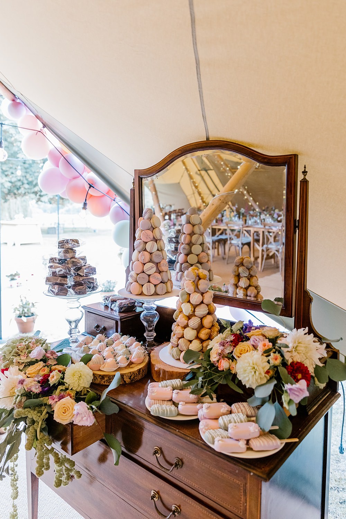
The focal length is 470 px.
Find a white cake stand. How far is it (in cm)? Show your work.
Pixel: (149, 312)
Endpoints: (147, 295), (152, 348)
Apparent size = sqrt((152 - 147)^2 + (348 - 295)^2) = 53 px
Actual size ≈ 21.2 cm
Depth = focal length * actual size / apparent size = 470 * 21.2 / 53 = 188.0 cm
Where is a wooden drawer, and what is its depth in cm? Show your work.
Pixel: (191, 464)
Endpoints: (111, 419), (250, 516)
Apparent size = sqrt((250 - 111)^2 + (516 - 419)^2) = 169 px
Actual size ≈ 48.7 cm
Depth = focal length * actual size / apparent size = 470 * 48.7 / 169 = 135.4 cm
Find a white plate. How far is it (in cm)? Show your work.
Pixel: (248, 452)
Endpoints: (207, 445), (279, 450)
Apparent size = sqrt((279 - 207)^2 + (450 - 445)^2) = 72 px
Actual size ≈ 18.9 cm
Depth = focal length * actual size / apparent size = 470 * 18.9 / 72 = 123.4 cm
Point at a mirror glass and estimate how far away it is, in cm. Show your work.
Pixel: (226, 216)
Endpoints: (175, 161), (282, 296)
Apparent size = sqrt((282 - 175)^2 + (296 - 161)^2) = 172 px
Actual size ≈ 65.3 cm
Depth = focal length * actual size / apparent size = 470 * 65.3 / 172 = 178.4 cm
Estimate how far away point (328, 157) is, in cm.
150.7
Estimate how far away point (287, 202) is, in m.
1.634
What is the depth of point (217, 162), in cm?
179.5
